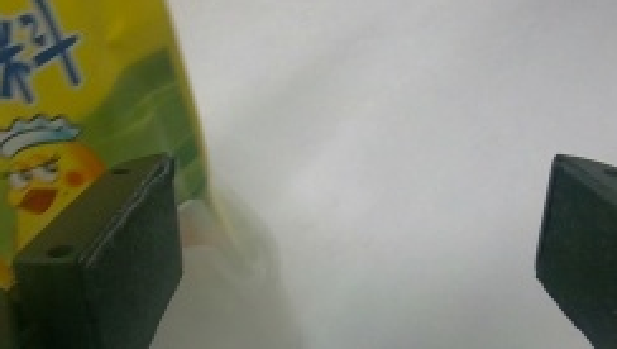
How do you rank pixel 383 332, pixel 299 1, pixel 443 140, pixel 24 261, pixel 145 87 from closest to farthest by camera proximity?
pixel 24 261
pixel 145 87
pixel 383 332
pixel 443 140
pixel 299 1

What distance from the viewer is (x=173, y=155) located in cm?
15.1

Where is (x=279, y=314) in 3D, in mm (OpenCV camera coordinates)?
(-10, 51, 197)

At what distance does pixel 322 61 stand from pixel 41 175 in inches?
7.46

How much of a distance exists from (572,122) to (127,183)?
7.46 inches

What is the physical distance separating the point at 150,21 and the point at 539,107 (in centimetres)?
17.0

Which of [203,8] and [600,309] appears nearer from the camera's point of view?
[600,309]

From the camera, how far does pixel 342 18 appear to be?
315 mm

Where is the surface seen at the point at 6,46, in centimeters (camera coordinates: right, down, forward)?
(-6.1, -2.6, 11.3)

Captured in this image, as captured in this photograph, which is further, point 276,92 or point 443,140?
point 276,92

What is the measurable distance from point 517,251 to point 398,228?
44mm

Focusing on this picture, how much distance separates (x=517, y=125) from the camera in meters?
0.229

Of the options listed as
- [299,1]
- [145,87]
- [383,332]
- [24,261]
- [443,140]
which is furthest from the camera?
[299,1]

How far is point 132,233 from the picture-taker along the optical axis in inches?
3.47

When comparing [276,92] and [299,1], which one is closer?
[276,92]

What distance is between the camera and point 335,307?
0.193 meters

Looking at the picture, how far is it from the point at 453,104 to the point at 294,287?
0.111m

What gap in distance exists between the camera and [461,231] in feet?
0.658

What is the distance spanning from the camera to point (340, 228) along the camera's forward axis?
216 mm

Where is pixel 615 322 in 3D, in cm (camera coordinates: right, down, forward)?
(5.0, 2.4, 8.6)

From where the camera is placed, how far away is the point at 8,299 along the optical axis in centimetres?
7.3

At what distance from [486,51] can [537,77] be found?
0.099 feet

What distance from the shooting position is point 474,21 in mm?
283
